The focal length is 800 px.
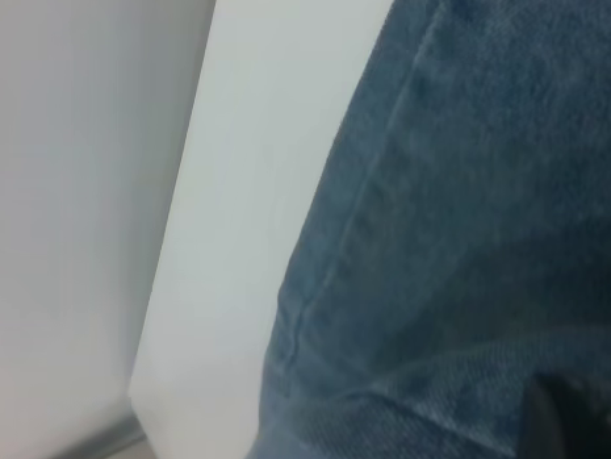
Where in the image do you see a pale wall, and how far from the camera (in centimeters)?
(11, 154), 41.0 centimeters

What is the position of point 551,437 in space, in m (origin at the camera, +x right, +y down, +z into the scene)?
(0.032, 0.027, 0.106)

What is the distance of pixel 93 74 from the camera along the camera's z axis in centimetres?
39.1

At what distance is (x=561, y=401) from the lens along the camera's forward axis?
114mm

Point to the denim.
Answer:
[536, 154]

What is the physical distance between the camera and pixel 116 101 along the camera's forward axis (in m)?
0.418

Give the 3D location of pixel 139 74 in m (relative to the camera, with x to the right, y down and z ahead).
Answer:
(-0.085, -0.080, 0.409)

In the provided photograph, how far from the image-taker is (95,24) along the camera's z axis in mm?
363

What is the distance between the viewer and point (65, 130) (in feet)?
1.366

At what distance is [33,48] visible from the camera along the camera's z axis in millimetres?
356

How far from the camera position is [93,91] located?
0.402 metres

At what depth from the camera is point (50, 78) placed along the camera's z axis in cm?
37.8
